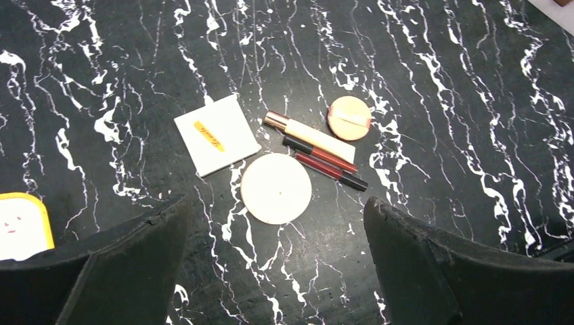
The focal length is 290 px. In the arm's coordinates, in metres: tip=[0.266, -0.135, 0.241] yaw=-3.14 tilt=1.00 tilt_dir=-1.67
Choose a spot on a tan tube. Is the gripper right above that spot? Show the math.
Tan tube: pixel (312, 134)
Going straight down, the gripper lands at: (253, 198)
Error right in the image ≈ 0.074 m
Error up in the image ≈ 0.082 m
Image right, in the arm's axes = (cos(yaw), sin(yaw)) = (cos(-3.14), sin(-3.14)) = (-1.000, -0.002)
Image up, in the arm's axes = (-sin(yaw), cos(yaw)) = (0.002, -1.000)
Move = error right * image right + error up * image up = 0.074 * (-1.000, -0.002) + 0.082 * (0.002, -1.000) = (-0.074, -0.082) m
Target = tip + move = (0.266, -0.135) + (-0.074, -0.082) = (0.192, -0.217) m
Length of the move = sqrt((-0.074)^2 + (-0.082)^2) = 0.110 m
Lined up (within 0.02 m)? 0.110 >= 0.02, so no
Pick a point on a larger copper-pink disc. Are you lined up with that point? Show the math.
Larger copper-pink disc: pixel (276, 189)
Going straight down, the gripper lands at: (253, 198)
Error right in the image ≈ 0.029 m
Error up in the image ≈ 0.012 m
Image right, in the arm's axes = (cos(yaw), sin(yaw)) = (cos(-3.14), sin(-3.14)) = (-1.000, -0.002)
Image up, in the arm's axes = (-sin(yaw), cos(yaw)) = (0.002, -1.000)
Move = error right * image right + error up * image up = 0.029 * (-1.000, -0.002) + 0.012 * (0.002, -1.000) = (-0.029, -0.012) m
Target = tip + move = (0.266, -0.135) + (-0.029, -0.012) = (0.237, -0.147) m
Length of the move = sqrt((-0.029)^2 + (-0.012)^2) = 0.031 m
Lined up (within 0.02 m)? 0.031 >= 0.02, so no
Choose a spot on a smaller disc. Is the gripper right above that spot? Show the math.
Smaller disc: pixel (349, 118)
Going straight down, the gripper lands at: (253, 198)
Error right in the image ≈ 0.125 m
Error up in the image ≈ 0.106 m
Image right, in the arm's axes = (cos(yaw), sin(yaw)) = (cos(-3.14), sin(-3.14)) = (-1.000, -0.002)
Image up, in the arm's axes = (-sin(yaw), cos(yaw)) = (0.002, -1.000)
Move = error right * image right + error up * image up = 0.125 * (-1.000, -0.002) + 0.106 * (0.002, -1.000) = (-0.125, -0.106) m
Target = tip + move = (0.266, -0.135) + (-0.125, -0.106) = (0.141, -0.241) m
Length of the move = sqrt((-0.125)^2 + (-0.106)^2) = 0.164 m
Lined up (within 0.02 m)? 0.164 >= 0.02, so no
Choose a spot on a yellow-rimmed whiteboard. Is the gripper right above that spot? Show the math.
Yellow-rimmed whiteboard: pixel (21, 227)
Going straight down, the gripper lands at: (253, 198)
Error right in the image ≈ -0.237 m
Error up in the image ≈ -0.030 m
Image right, in the arm's axes = (cos(yaw), sin(yaw)) = (cos(-3.14), sin(-3.14)) = (-1.000, -0.002)
Image up, in the arm's axes = (-sin(yaw), cos(yaw)) = (0.002, -1.000)
Move = error right * image right + error up * image up = -0.237 * (-1.000, -0.002) + (-0.030) * (0.002, -1.000) = (0.237, 0.030) m
Target = tip + move = (0.266, -0.135) + (0.237, 0.030) = (0.503, -0.105) m
Length of the move = sqrt(0.237^2 + 0.030^2) = 0.239 m
Lined up (within 0.02 m)? 0.239 >= 0.02, so no
